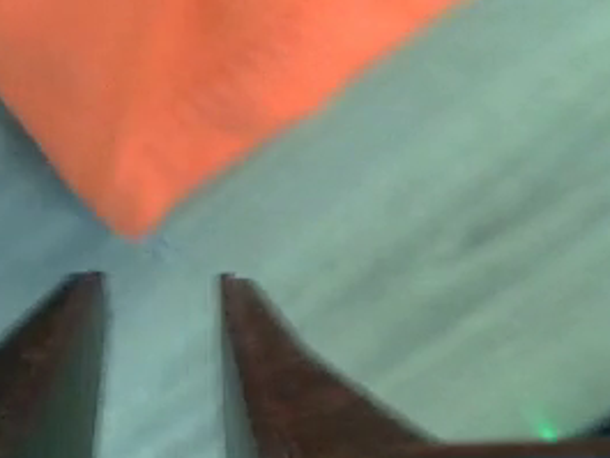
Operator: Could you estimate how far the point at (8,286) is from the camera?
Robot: 0.175 metres
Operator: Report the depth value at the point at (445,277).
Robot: 0.219 metres
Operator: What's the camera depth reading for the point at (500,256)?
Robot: 0.221 metres
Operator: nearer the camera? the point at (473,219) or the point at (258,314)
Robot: the point at (258,314)
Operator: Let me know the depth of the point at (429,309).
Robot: 0.225 metres
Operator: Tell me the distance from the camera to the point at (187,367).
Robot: 0.210 metres
